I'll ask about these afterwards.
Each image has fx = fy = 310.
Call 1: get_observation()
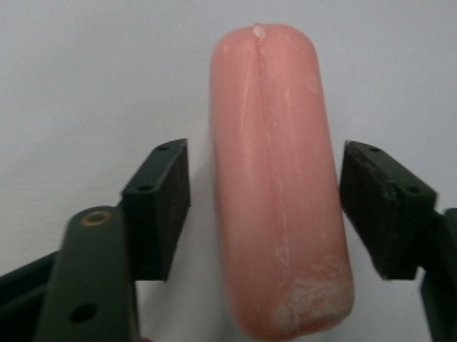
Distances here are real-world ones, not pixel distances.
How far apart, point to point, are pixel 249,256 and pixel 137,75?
They're about 100 mm apart.
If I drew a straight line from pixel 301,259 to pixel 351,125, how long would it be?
Approximately 89 mm.
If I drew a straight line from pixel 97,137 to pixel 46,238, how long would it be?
Roughly 43 mm.
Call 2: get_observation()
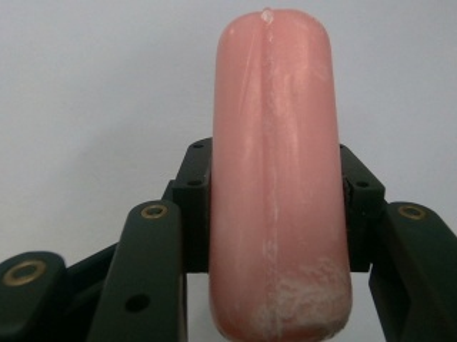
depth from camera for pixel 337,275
Depth: 67 mm.
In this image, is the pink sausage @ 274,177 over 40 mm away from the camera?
yes
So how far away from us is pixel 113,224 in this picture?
I'd estimate 158 mm.
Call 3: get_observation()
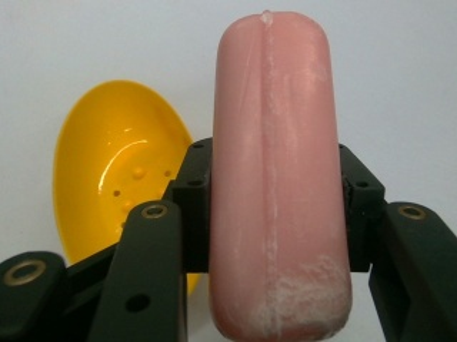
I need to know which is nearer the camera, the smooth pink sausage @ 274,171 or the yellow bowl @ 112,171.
Pretty sure it's the smooth pink sausage.
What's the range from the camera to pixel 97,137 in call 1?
The camera is 128 mm from pixel 97,137 in call 1.
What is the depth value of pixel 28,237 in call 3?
The depth is 199 mm.
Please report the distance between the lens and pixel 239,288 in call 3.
I'd estimate 68 mm.
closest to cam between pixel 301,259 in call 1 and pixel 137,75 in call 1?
Pixel 301,259 in call 1 is nearer.
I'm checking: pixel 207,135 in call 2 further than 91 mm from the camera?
yes
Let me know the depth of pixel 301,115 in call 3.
Its depth is about 77 mm.
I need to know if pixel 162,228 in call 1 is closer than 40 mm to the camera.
no
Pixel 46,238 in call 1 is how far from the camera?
About 118 mm from the camera.
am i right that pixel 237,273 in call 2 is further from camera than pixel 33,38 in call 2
no
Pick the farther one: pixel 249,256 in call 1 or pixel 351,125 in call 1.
Pixel 351,125 in call 1 is farther.
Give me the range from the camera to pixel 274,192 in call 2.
Roughly 71 mm.
